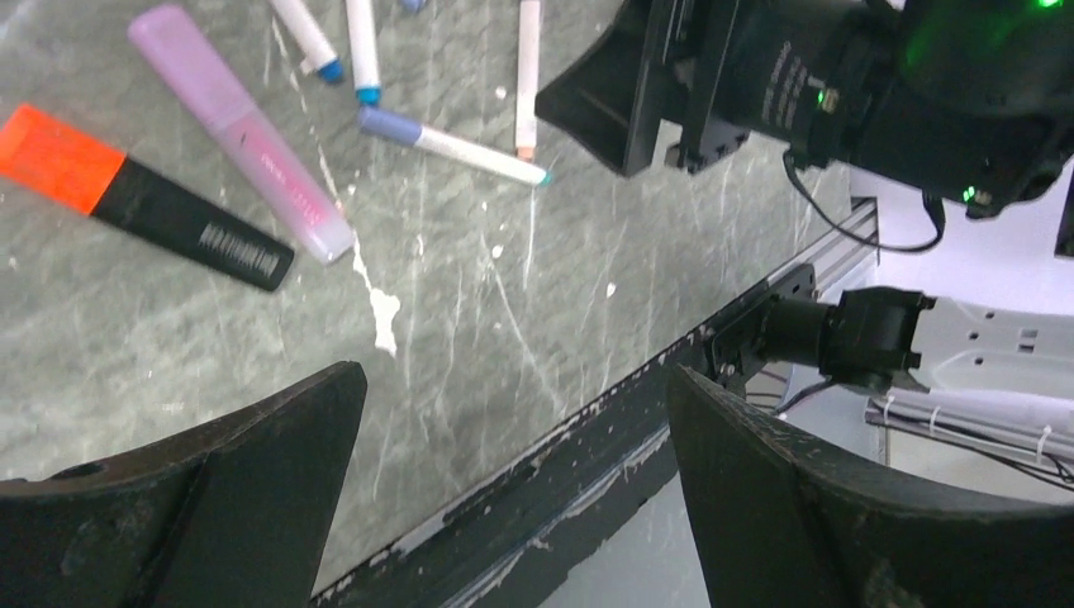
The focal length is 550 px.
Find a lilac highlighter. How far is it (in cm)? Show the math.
Position in the image: (169, 41)
Edges: (223, 149), (264, 115)
Size in the image = sqrt((264 - 223)^2 + (149 - 115)^2) = 53 px
Actual size: about 2.2 cm
Depth = focal length * actual size / size in the image = 550 * 2.2 / 53 = 22.8 cm
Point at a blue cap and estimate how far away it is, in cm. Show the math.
Position in the image: (381, 123)
Edges: (358, 114), (420, 135)
Size in the image = sqrt((420 - 358)^2 + (135 - 114)^2) = 65 px
Actual size: about 3.2 cm
Depth = focal length * actual size / size in the image = 550 * 3.2 / 65 = 27.1 cm
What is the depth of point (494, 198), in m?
0.333
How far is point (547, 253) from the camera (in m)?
0.366
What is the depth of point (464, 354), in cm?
33.3
